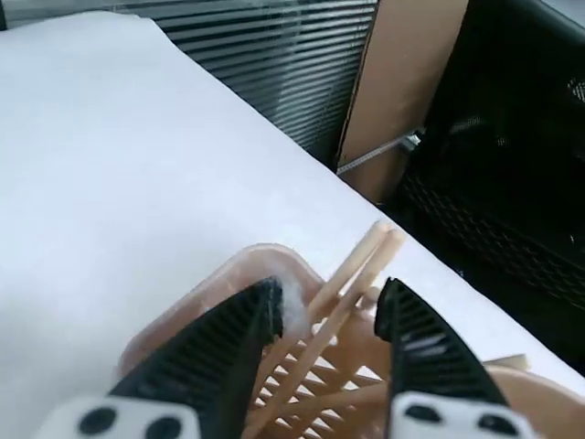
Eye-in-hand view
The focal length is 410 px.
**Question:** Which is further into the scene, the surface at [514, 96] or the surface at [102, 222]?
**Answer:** the surface at [514, 96]

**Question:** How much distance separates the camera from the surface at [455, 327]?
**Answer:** 351 millimeters

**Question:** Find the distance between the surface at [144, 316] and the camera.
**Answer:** 287 millimeters

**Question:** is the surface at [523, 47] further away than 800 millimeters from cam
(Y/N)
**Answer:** N

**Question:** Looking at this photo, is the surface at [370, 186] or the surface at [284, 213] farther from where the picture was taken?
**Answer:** the surface at [370, 186]

